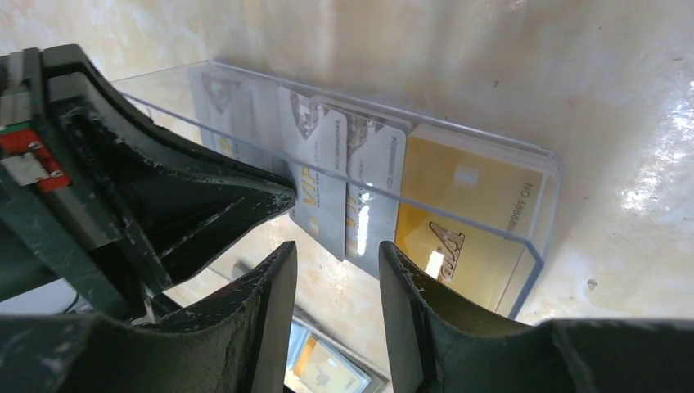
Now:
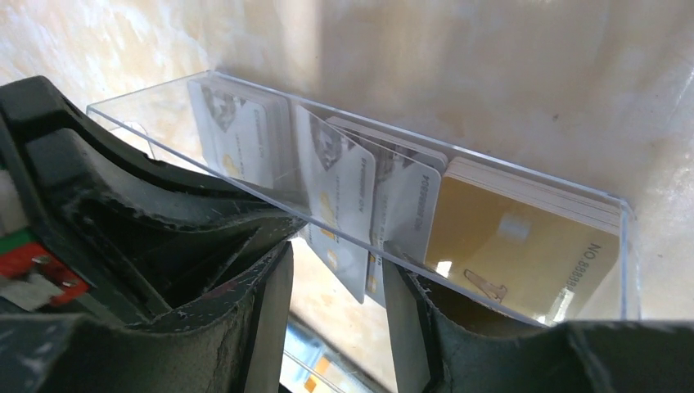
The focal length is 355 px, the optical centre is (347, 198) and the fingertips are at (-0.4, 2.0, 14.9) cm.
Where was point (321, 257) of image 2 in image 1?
[304, 228]
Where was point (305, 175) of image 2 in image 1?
[287, 148]
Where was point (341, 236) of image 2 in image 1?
[320, 199]
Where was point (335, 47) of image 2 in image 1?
[318, 34]
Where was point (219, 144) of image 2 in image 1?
[215, 125]
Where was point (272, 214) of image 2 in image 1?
[253, 186]
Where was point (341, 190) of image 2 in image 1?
[319, 156]
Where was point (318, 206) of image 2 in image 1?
[300, 177]
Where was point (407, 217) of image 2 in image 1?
[379, 177]
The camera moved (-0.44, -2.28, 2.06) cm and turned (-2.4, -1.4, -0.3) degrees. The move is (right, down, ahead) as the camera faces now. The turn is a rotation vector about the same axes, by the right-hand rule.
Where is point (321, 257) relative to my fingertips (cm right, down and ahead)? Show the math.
Match in image 1: (304, 228)
Lens distortion: small
Corrected for the turn = (304, 228) rotated by (2.4, 1.4, 0.3) degrees = (313, 213)
Disparity in y = 213 - 257 = -44 px
Pixels from centre = 213 - 198 = 15 px
Depth = (focal length · move down - pixels from centre · move ahead) / disparity = (355 · (-2.28) - 15 · 2.06) / (-44) = (-809.4 - 30.9) / (-44) = -840.3 / (-44) = 19.1 cm
Right of the camera = (x - centre x) · depth / focal length = (321 - 347) · 19.1 / 355 = -1.4 cm
Down from the camera = (y - centre y) · depth / focal length = (257 - 198) · 19.1 / 355 = 3.2 cm
Offset = (right, down, depth) - fingertips = (-1.4, 3.2, 19.1) - (-0.4, 2.0, 14.9) = (-1.0, 1.2, 4.2) cm
Is that point where the fingertips would close? no
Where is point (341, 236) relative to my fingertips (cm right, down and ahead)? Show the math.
Match in image 1: (320, 199)
Lens distortion: small
Corrected for the turn = (320, 199) rotated by (2.4, 1.4, 0.3) degrees = (329, 184)
Disparity in y = 184 - 236 = -52 px
Pixels from centre = 184 - 198 = -14 px
Depth = (focal length · move down - pixels from centre · move ahead) / disparity = (355 · (-2.28) - (-14) · 2.06) / (-52) = (-809.4 - (-28.84)) / (-52) = -780.56 / (-52) = 15.0 cm
Right of the camera = (x - centre x) · depth / focal length = (341 - 347) · 15.0 / 355 = -0.3 cm
Down from the camera = (y - centre y) · depth / focal length = (236 - 198) · 15.0 / 355 = 1.6 cm
Offset = (right, down, depth) - fingertips = (-0.3, 1.6, 15.0) - (-0.4, 2.0, 14.9) = (0.1, -0.4, 0.1) cm
Is that point where the fingertips would close? yes
